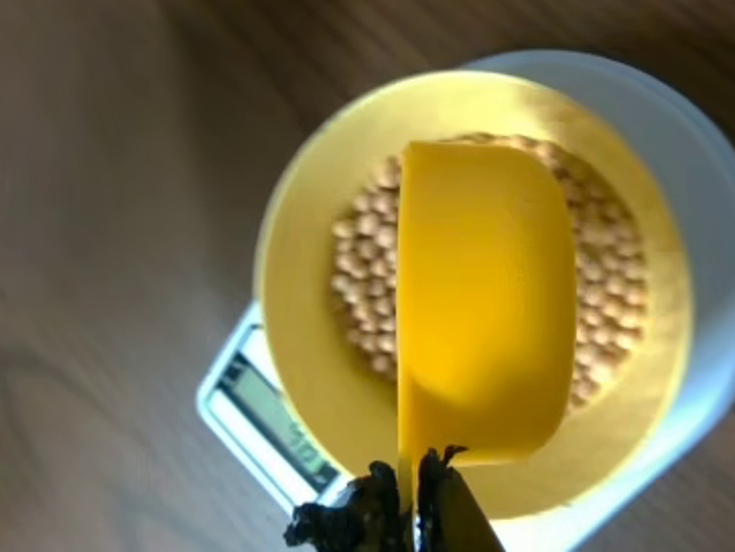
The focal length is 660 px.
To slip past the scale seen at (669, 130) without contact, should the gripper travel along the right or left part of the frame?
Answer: left
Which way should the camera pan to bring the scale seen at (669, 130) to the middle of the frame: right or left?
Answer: right
